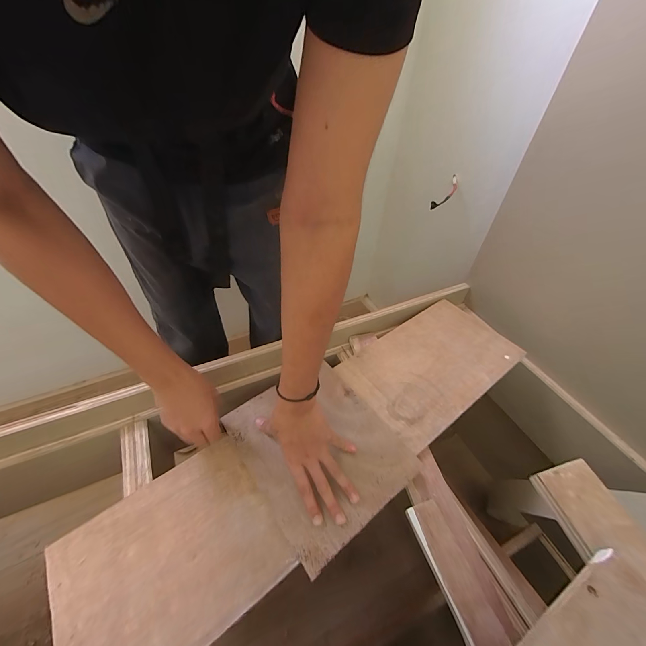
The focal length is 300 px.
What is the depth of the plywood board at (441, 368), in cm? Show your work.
Endpoints: (378, 414), (480, 319)
Physical span ≈ 27.1 cm
Span in pixels = √((480 − 378)² + (414 − 319)²) = 139 px
Depth = focal length × physical span ÷ span in pixels = 300 × 27.1 ÷ 139 = 58.5 cm
